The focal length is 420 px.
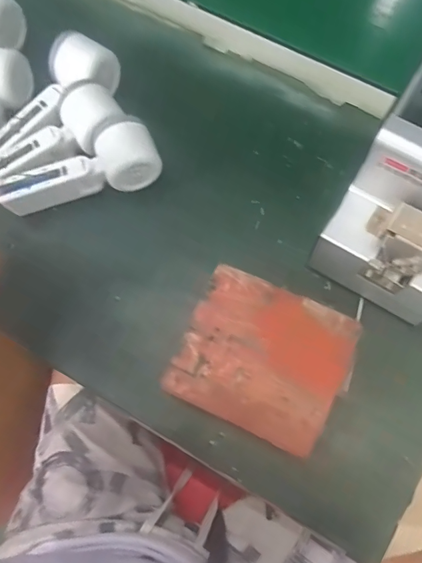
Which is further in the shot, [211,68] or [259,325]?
[211,68]

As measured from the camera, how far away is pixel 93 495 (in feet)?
1.681

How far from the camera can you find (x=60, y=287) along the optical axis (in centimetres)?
46.0

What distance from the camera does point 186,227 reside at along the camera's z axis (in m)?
0.485

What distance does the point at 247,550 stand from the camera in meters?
0.509

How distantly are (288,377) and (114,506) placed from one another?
1.024ft

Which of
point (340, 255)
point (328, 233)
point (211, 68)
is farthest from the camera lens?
point (211, 68)

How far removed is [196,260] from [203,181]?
0.285 ft

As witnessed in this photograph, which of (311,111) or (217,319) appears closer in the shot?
(217,319)

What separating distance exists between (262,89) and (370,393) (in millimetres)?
349

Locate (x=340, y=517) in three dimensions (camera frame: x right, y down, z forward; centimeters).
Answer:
(11.9, 21.6, 37.0)

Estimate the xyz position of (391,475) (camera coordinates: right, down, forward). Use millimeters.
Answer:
(167, 180, 376)

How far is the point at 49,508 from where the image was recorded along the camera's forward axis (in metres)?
0.502

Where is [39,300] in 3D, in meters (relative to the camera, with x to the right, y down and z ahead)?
(-0.180, 0.021, 0.449)

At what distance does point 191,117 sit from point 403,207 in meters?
0.260

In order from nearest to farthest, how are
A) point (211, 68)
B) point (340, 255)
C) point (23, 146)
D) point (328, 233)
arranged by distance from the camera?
point (328, 233), point (340, 255), point (23, 146), point (211, 68)

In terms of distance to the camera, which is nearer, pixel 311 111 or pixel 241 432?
pixel 241 432

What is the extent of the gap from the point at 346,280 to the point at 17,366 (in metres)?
0.354

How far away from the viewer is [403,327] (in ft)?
1.356

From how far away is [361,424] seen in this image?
0.396 m

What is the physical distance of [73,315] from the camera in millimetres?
472

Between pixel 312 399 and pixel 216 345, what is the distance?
3.81 inches

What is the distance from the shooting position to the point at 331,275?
41.7 centimetres
